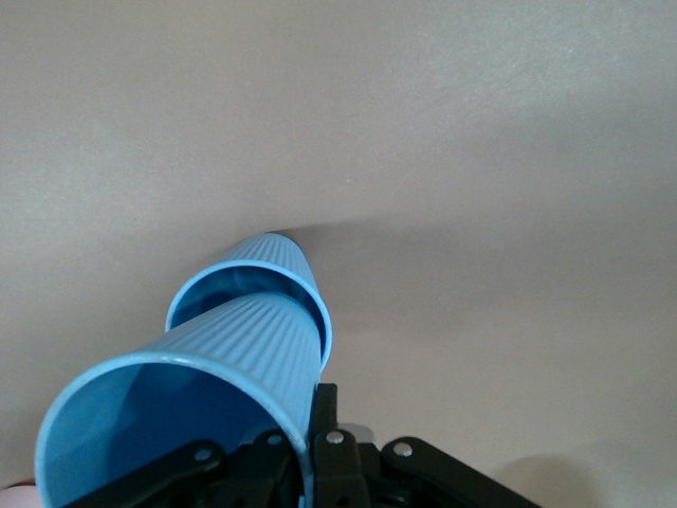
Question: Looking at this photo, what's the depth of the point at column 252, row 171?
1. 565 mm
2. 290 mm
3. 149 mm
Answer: 2.

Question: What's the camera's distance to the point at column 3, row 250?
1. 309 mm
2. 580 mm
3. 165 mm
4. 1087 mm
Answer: 1.

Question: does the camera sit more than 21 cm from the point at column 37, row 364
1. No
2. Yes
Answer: 2.

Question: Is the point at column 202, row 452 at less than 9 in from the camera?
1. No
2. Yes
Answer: 2.

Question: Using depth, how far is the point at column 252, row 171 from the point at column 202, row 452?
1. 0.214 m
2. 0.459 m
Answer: 1.

